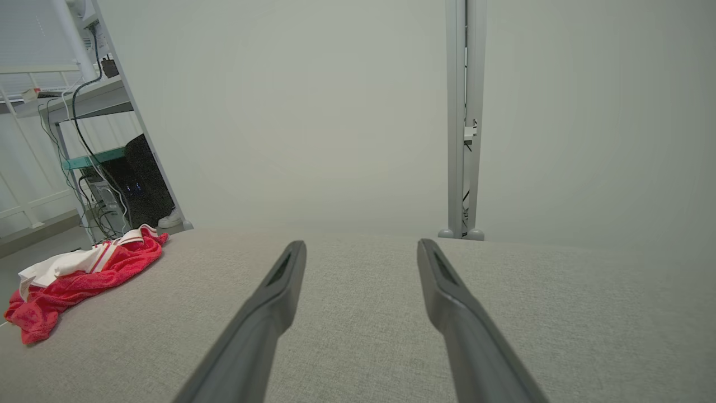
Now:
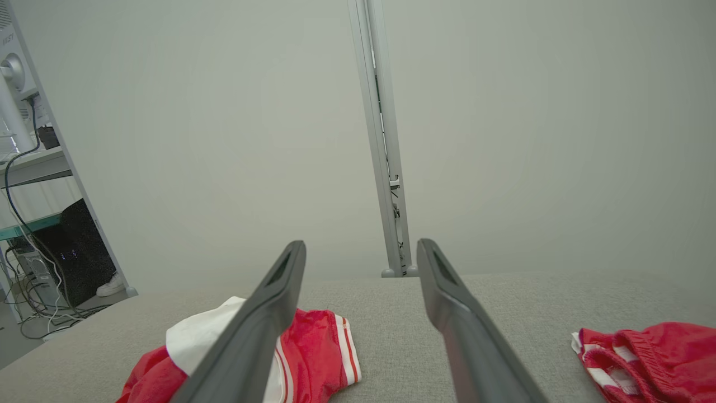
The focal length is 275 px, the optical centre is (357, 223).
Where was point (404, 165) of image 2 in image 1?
[485, 111]
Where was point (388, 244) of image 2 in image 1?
[451, 201]
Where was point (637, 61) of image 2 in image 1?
out of view
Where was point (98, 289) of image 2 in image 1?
[159, 220]
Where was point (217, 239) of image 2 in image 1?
[268, 182]
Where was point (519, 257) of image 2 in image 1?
[609, 234]
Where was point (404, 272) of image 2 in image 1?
[464, 233]
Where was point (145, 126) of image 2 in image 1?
[200, 54]
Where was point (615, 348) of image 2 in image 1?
out of view
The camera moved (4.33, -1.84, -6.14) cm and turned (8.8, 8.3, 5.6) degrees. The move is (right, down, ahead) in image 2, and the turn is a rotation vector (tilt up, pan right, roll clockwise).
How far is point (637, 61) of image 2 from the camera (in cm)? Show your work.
In image 1: out of view, so can't triangulate
Depth ≈ 52.6 cm
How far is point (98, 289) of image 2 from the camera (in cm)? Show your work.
In image 1: (159, 220)
Lens distortion: too large to triangulate
Depth ≈ 162.0 cm
